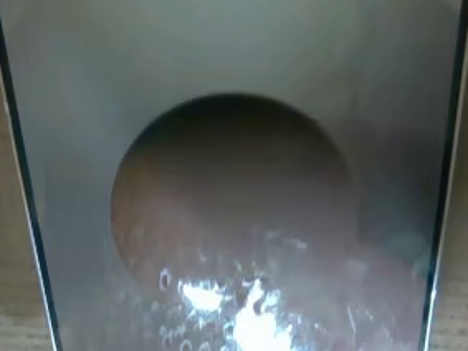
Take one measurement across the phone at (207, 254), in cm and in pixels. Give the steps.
True span: about 7.7 cm
Edge pixels: (37, 254), (435, 254)
Span in the image = 435 - 37 = 398 px
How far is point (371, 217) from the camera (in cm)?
9.9
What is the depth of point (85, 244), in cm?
10.3
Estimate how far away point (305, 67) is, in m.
0.089
